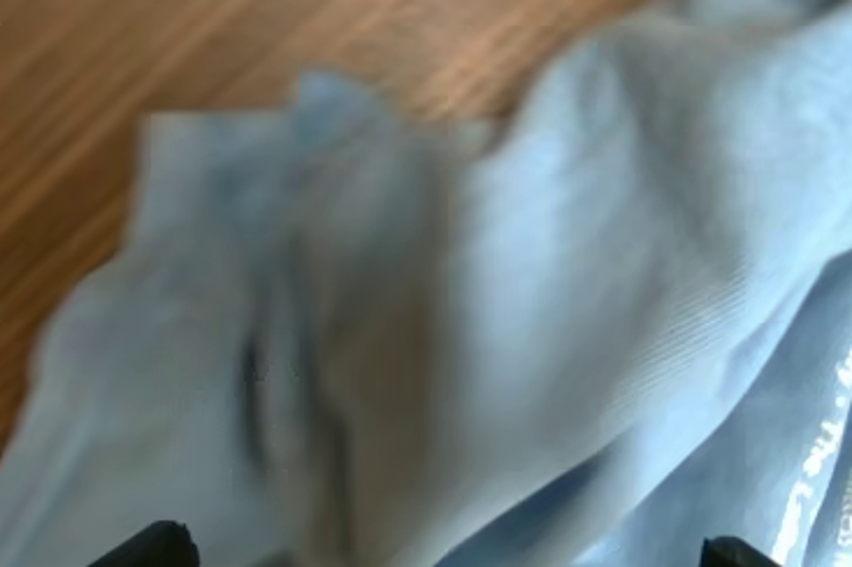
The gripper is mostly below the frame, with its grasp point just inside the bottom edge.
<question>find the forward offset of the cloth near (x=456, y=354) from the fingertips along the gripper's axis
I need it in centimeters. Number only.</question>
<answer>7.1</answer>
